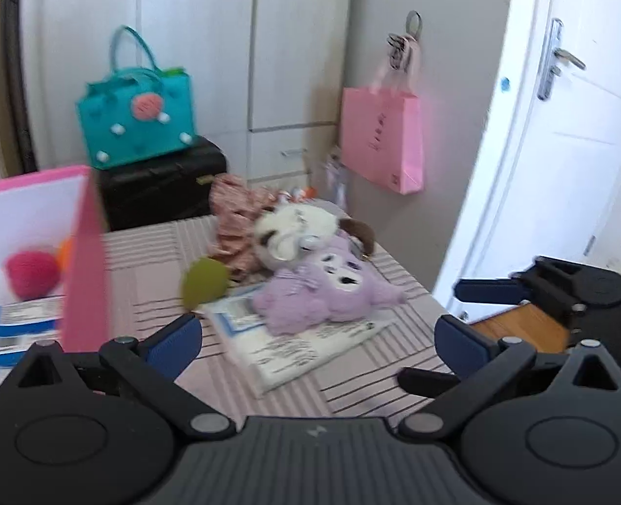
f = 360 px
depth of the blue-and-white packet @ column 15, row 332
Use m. 0.233 m
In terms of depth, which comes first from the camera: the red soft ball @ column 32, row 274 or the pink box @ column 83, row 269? The pink box
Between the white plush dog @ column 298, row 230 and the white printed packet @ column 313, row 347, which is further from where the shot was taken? The white plush dog
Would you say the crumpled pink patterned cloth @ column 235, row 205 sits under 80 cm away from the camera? Yes
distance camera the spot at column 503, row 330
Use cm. 121.1 cm
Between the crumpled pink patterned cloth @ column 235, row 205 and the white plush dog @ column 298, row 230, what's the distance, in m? 0.066 m
